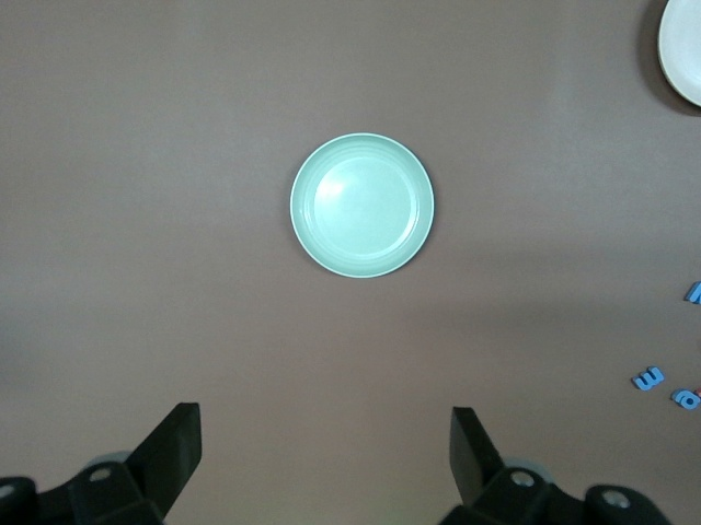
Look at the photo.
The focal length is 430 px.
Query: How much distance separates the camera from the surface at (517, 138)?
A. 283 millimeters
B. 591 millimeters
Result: B
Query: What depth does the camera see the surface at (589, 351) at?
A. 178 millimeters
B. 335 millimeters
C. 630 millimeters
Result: C
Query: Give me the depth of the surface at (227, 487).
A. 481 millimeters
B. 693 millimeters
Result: B
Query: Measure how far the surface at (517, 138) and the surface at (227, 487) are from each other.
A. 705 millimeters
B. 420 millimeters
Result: A
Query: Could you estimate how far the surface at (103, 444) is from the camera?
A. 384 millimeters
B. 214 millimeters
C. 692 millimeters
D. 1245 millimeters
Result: C
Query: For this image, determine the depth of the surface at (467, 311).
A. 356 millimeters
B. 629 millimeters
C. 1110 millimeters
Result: B
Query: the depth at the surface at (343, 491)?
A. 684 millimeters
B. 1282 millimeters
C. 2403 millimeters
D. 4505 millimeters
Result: A
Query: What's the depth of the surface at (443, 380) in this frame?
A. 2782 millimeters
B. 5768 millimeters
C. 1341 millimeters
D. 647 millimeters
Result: D
